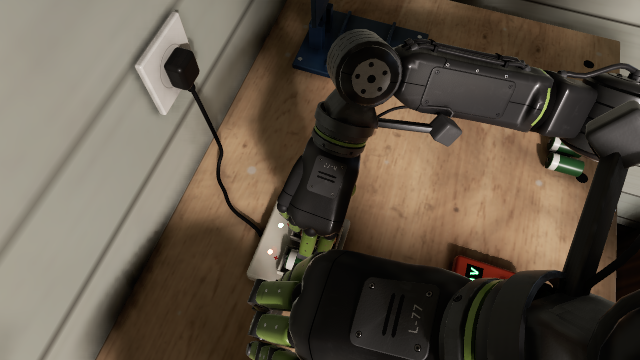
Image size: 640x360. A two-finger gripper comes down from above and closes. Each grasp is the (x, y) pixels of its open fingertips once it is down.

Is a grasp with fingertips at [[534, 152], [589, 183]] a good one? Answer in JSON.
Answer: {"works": true}

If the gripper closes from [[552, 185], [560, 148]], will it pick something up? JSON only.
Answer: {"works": false, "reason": "blocked"}

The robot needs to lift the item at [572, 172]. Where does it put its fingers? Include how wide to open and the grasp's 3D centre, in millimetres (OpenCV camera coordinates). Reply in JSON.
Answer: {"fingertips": [[539, 157], [583, 178]], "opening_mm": 68, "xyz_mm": [371, -19, 653]}

